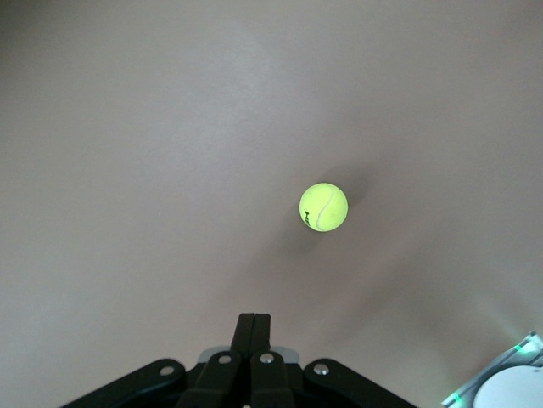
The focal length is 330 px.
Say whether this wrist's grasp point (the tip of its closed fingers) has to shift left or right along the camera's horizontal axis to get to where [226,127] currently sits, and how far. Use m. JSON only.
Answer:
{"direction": "left", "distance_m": 0.058}

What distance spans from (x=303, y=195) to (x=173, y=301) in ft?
0.869

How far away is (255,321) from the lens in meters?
0.154

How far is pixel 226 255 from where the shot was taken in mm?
512

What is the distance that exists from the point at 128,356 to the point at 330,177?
17.22 inches

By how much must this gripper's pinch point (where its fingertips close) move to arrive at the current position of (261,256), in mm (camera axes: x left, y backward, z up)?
(9, -352, -14)

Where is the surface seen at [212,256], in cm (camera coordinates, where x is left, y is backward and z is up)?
(9.6, -51.1, -7.5)

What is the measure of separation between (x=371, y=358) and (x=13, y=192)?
62.2cm

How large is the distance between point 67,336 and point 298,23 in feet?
1.939

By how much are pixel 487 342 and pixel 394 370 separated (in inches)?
6.64

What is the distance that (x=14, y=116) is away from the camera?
45.4 centimetres

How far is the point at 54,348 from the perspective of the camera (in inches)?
20.80

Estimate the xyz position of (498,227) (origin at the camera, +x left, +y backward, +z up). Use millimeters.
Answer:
(-360, -523, -32)

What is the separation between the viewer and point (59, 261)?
1.639 ft

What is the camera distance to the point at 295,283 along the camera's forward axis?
529 mm

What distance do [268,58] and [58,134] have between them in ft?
1.032

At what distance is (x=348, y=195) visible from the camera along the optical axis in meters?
0.502

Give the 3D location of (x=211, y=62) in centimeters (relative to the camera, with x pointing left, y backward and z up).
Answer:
(8.6, -45.1, 20.0)

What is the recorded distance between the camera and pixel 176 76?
17.84 inches

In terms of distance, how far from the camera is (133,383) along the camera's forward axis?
105 mm

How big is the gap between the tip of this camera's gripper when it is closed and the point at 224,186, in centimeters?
34.4

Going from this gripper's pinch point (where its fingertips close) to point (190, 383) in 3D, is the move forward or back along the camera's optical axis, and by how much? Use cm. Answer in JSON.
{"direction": "back", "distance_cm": 5.1}
